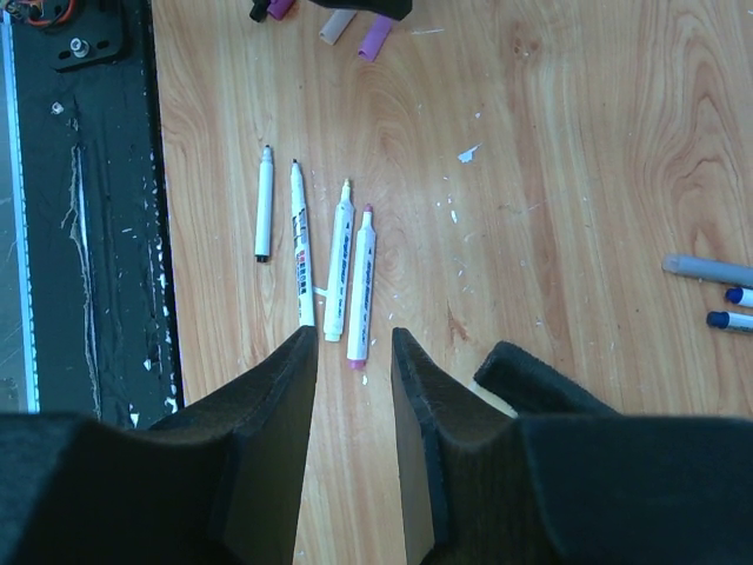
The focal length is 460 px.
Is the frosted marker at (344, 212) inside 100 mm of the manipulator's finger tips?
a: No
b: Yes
a: No
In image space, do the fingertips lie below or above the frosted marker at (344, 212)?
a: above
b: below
b: below
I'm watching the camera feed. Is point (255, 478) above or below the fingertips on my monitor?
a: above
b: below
b: below
